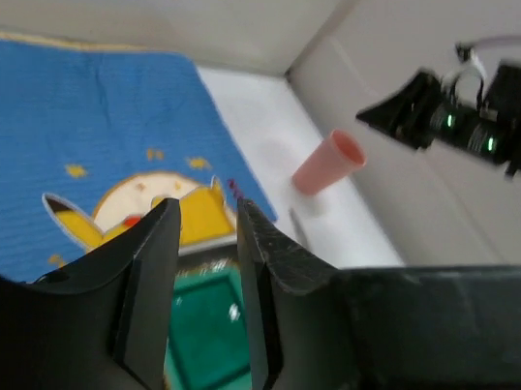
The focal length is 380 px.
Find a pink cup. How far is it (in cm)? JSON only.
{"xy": [339, 155], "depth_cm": 67.5}
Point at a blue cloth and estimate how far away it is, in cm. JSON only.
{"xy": [22, 111], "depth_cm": 51.4}
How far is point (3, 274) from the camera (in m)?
0.388
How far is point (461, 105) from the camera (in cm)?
49.0
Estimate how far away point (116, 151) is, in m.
0.565
